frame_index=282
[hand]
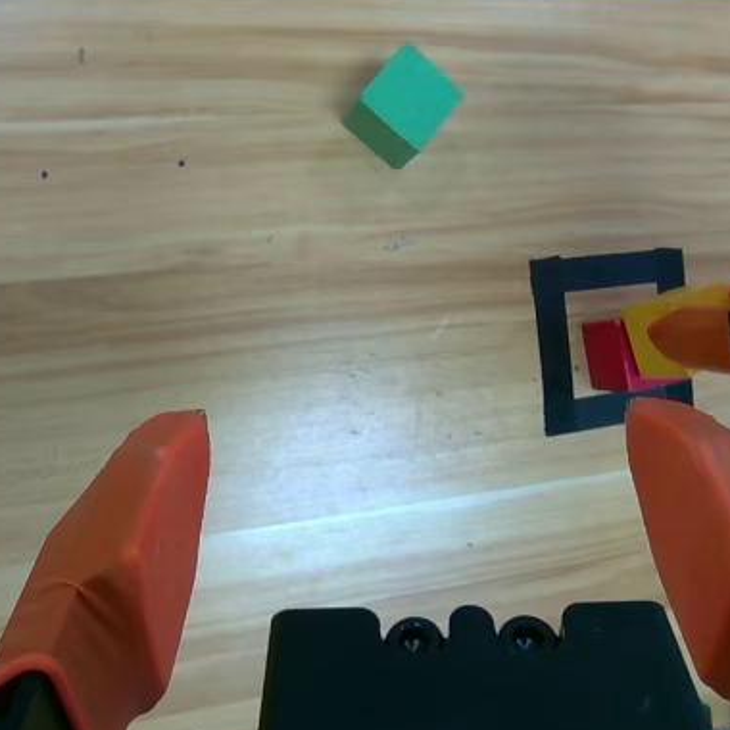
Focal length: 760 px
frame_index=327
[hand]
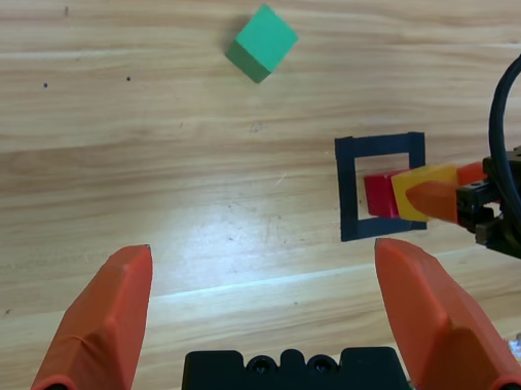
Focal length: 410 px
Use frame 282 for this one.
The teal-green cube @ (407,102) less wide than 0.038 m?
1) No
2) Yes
1) No
